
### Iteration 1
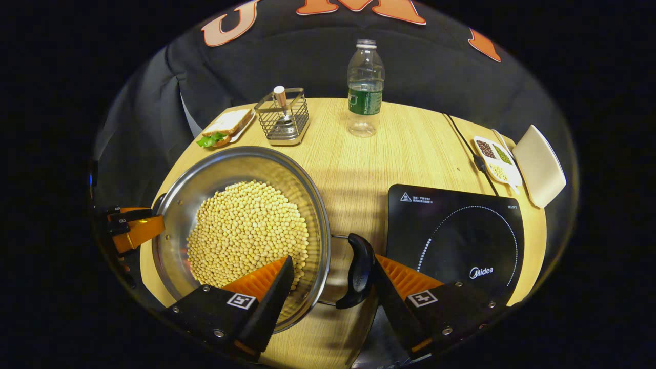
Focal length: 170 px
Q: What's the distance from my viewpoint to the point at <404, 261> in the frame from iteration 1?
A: 13.1 centimetres.

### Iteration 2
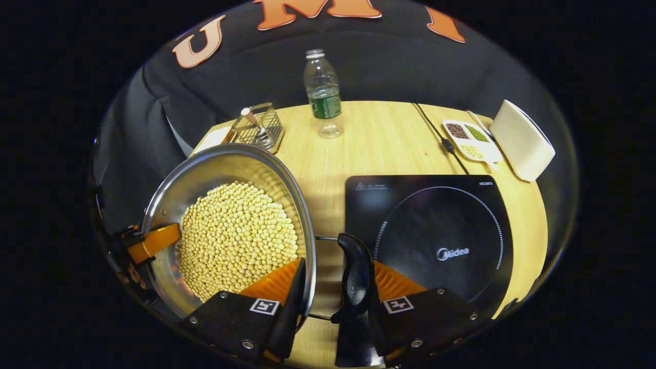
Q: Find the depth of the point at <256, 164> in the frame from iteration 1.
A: 19.9 centimetres.

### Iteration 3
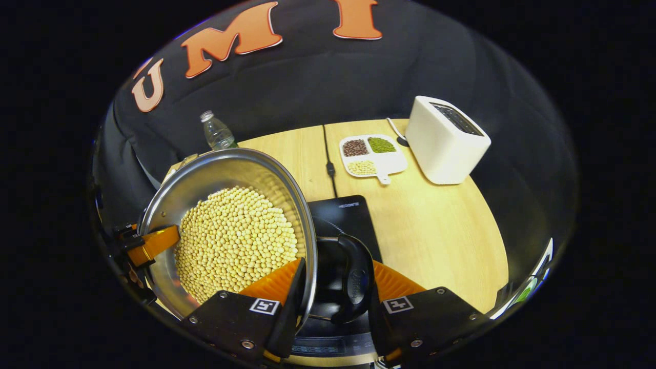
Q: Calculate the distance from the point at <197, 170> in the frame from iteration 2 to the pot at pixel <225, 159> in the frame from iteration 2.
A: 5.2 centimetres.
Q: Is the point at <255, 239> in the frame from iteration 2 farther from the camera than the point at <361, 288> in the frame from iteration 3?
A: Yes.
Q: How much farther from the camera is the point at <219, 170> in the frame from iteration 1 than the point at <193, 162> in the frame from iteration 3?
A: 4.0 centimetres.
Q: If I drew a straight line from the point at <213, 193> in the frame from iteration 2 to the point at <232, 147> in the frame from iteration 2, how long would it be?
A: 8.6 centimetres.
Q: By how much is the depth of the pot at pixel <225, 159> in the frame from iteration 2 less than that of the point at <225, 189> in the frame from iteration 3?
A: 3.7 centimetres.
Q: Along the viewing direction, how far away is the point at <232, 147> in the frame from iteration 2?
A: 15.1 centimetres.
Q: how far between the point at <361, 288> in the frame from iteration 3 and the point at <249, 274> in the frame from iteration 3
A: 12.0 centimetres.
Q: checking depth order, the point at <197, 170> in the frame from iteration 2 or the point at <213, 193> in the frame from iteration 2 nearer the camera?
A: The point at <197, 170> in the frame from iteration 2.
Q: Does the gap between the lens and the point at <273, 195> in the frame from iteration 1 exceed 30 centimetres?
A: No.
